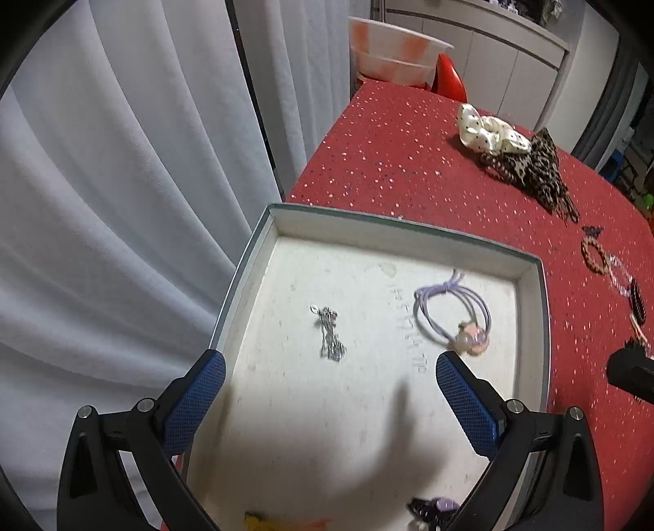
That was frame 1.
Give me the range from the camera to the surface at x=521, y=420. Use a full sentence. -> Looking through the camera, the surface at x=521, y=420 is about 2.1 inches away.
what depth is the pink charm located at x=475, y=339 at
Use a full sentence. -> Along the camera's viewing axis, the pink charm located at x=475, y=339 is 5.7 inches out.
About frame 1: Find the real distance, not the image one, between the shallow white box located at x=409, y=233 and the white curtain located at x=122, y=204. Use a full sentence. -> distance from the shallow white box located at x=409, y=233 to the white curtain located at x=122, y=204 is roughly 11.0 inches
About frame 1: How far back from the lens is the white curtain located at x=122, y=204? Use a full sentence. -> The range from the camera to the white curtain located at x=122, y=204 is 7.6 inches.
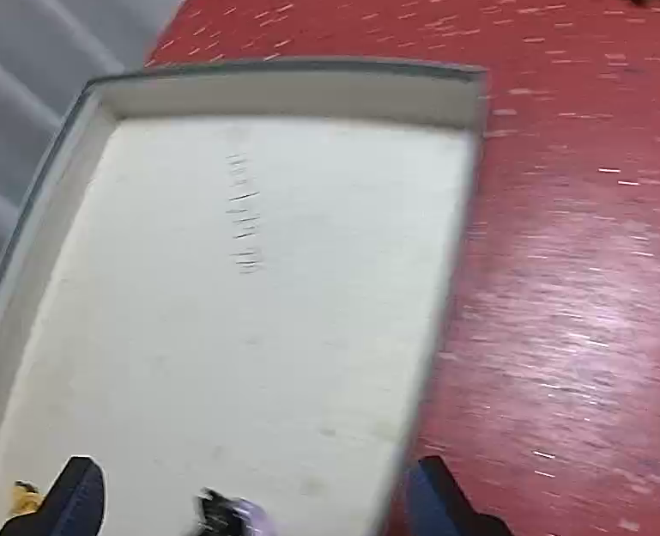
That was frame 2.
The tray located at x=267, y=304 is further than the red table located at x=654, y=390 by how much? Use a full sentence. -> From the viewpoint, the tray located at x=267, y=304 is farther than the red table located at x=654, y=390 by approximately 2.0 inches.
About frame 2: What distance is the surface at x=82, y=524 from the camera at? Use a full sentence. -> Along the camera's viewing axis, the surface at x=82, y=524 is 3.4 inches out.
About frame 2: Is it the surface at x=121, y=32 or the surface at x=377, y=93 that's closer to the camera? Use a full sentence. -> Of the surface at x=121, y=32 and the surface at x=377, y=93, the shallower in depth is the surface at x=377, y=93.
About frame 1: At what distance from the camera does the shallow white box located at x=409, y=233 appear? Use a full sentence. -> The distance between the lens and the shallow white box located at x=409, y=233 is 6.3 inches.
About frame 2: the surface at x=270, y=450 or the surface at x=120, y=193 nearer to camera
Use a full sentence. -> When the surface at x=270, y=450 and the surface at x=120, y=193 are compared by distance to the camera, the closer is the surface at x=270, y=450.
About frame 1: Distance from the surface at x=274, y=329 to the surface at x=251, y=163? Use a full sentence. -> The Euclidean distance from the surface at x=251, y=163 to the surface at x=274, y=329 measures 13.4 inches.
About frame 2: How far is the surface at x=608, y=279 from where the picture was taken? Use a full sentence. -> The distance from the camera to the surface at x=608, y=279 is 6.9 inches.
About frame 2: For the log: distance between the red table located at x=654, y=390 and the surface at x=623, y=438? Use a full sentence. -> The red table located at x=654, y=390 and the surface at x=623, y=438 are 0.8 inches apart.
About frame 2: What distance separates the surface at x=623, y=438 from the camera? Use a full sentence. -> In camera coordinates, the surface at x=623, y=438 has a depth of 6.1 inches.
